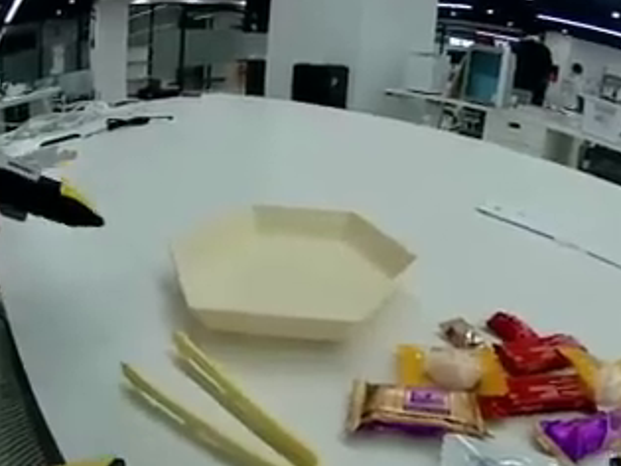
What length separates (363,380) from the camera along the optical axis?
26.3cm

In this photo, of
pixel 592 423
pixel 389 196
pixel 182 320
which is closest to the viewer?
pixel 592 423

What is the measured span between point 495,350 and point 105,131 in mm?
1171

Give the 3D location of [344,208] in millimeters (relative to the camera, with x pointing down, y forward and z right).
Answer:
(-33, 553, 44)

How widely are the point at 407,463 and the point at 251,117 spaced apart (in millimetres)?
1180

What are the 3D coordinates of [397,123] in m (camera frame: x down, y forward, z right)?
(-0.351, 1.268, 0.265)

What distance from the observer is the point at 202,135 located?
987 mm

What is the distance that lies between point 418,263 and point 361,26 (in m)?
2.841

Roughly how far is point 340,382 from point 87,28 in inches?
270.53

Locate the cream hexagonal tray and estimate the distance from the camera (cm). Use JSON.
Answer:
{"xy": [288, 273], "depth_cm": 37.9}

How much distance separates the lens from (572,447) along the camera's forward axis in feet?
0.604

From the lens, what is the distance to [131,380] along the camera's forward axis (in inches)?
9.67

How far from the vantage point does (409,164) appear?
2.598ft

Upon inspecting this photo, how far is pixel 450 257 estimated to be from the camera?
431 millimetres

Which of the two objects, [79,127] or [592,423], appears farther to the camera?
[79,127]

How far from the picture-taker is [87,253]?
416mm

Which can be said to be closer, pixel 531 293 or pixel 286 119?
pixel 531 293

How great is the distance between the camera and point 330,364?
0.908 ft
